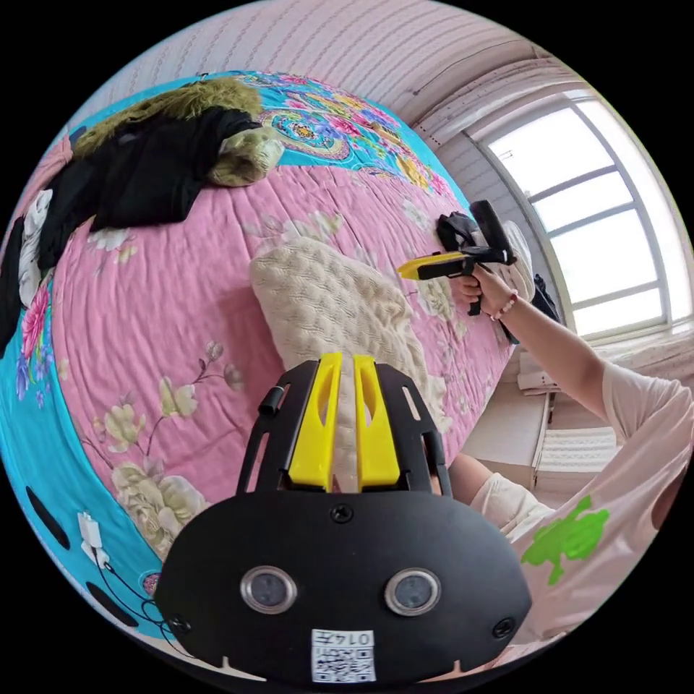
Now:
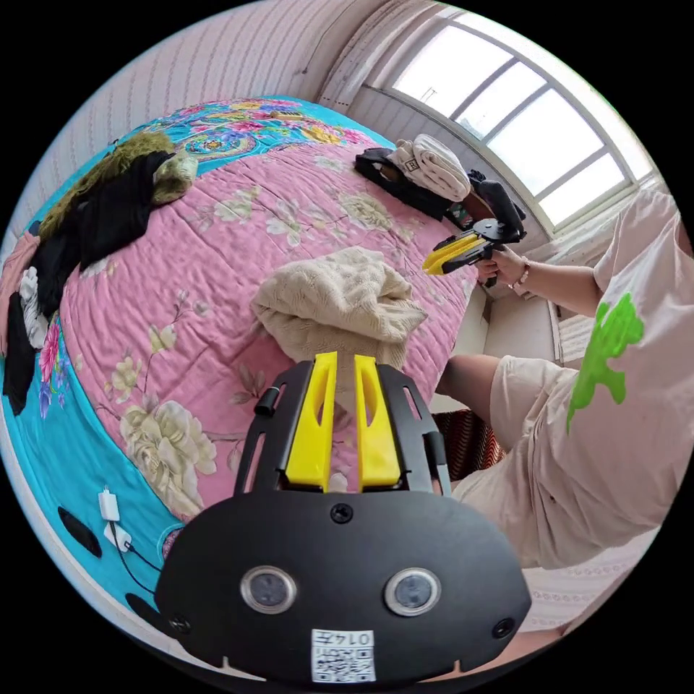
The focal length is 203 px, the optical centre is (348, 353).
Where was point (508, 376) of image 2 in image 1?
[492, 494]
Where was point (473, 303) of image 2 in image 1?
hidden
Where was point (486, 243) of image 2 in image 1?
moved
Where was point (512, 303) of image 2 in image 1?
[511, 394]
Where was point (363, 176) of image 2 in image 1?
[442, 244]
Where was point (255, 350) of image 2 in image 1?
hidden
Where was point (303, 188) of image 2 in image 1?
[385, 240]
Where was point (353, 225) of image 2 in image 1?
[418, 306]
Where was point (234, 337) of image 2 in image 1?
hidden
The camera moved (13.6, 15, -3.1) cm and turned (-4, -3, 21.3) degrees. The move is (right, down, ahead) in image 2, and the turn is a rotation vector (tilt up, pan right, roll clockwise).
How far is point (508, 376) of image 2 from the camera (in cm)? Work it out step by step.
In image 1: (492, 494)
Lens distortion: too large to triangulate
Depth by eye ≈ 42.5 cm
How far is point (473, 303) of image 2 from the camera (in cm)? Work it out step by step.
In image 1: hidden, so can't triangulate
Depth by eye ≈ 180.5 cm
